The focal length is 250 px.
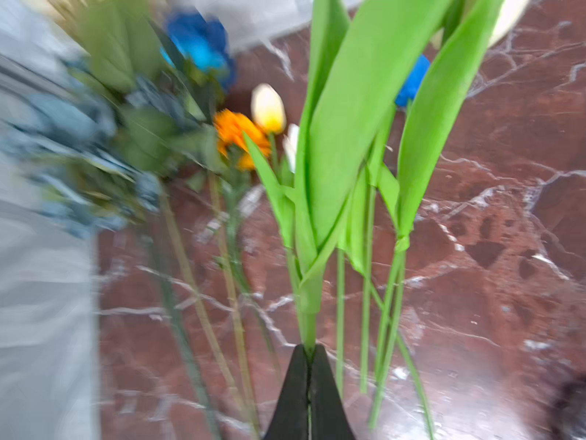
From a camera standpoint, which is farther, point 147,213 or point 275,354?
point 147,213

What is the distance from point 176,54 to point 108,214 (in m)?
0.195

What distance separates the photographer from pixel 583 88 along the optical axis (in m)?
0.197

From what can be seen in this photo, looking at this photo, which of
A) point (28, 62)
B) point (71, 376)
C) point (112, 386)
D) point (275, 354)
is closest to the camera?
point (275, 354)

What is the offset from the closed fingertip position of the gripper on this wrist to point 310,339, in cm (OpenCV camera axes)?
(0.1, -0.8, 0.0)

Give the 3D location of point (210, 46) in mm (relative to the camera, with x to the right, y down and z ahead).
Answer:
(-78, -154, 239)

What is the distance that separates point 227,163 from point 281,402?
0.229 meters

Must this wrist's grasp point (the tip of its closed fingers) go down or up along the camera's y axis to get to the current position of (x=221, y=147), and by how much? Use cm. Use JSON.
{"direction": "up", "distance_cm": 11.7}

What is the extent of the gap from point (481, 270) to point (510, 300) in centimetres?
3.1

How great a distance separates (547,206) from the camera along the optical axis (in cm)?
19.7

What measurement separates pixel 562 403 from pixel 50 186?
1.648 feet

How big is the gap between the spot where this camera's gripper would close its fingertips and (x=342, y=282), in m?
0.159

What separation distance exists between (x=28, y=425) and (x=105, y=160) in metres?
0.348

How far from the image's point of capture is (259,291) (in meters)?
0.274

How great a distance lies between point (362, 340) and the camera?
23.5 cm

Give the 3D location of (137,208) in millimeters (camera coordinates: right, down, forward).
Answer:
(-175, -12, 294)

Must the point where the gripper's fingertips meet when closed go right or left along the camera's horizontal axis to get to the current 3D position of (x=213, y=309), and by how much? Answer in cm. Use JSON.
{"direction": "left", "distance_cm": 9.6}

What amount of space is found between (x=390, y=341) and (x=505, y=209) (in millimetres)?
154

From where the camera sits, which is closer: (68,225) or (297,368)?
(297,368)

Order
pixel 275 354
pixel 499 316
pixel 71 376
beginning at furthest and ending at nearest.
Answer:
pixel 71 376, pixel 275 354, pixel 499 316

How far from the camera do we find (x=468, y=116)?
0.735 ft

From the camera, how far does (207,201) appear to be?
306 millimetres

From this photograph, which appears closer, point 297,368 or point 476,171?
point 297,368

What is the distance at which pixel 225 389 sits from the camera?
275 mm

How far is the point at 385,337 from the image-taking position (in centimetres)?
22.8

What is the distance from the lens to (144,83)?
0.237 meters

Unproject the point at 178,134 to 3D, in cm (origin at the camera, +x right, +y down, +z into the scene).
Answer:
(-10.3, -7.3, 23.2)
